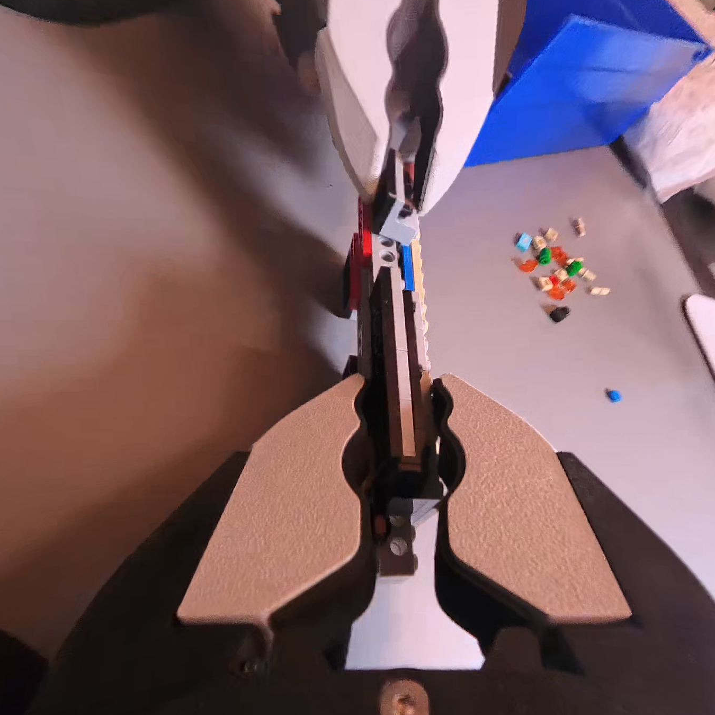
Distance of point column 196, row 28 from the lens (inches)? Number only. 11.3
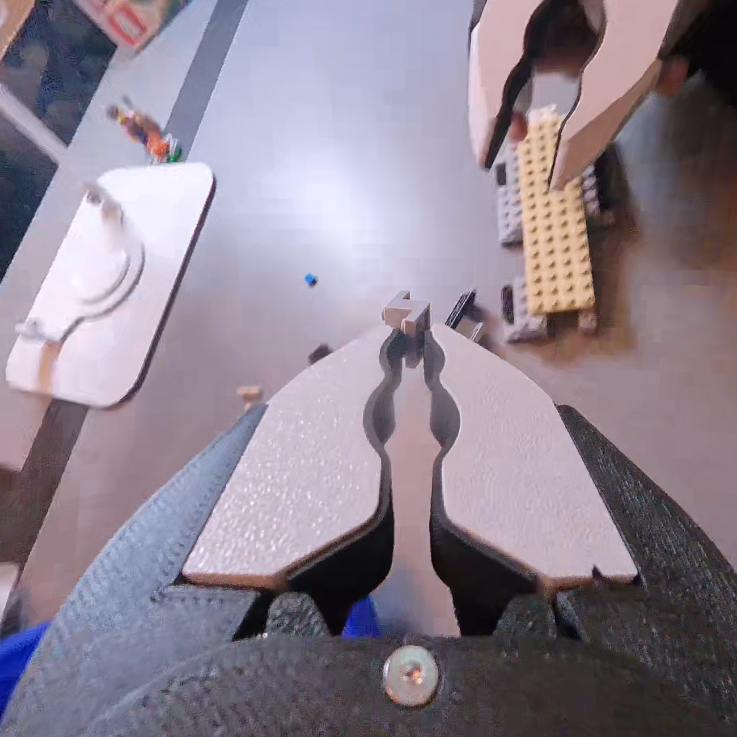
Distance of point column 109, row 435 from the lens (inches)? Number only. 14.5
